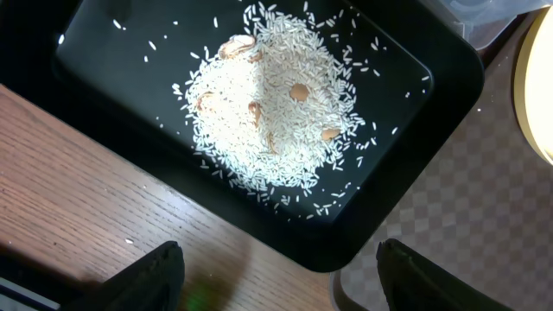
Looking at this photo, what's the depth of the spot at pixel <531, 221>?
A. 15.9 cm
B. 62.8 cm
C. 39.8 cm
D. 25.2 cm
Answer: D
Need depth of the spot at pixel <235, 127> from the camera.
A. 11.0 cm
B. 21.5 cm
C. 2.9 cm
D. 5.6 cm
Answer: B
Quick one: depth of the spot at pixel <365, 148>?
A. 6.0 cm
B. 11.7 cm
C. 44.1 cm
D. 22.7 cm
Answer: D
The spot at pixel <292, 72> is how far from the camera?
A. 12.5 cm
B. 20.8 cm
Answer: B
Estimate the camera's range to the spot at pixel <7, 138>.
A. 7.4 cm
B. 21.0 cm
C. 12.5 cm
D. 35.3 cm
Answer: B
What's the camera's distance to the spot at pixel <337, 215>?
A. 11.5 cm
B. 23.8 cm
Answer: B
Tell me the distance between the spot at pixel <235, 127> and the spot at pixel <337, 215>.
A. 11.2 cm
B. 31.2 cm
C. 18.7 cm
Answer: A
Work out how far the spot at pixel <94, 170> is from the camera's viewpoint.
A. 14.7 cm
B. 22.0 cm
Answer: B
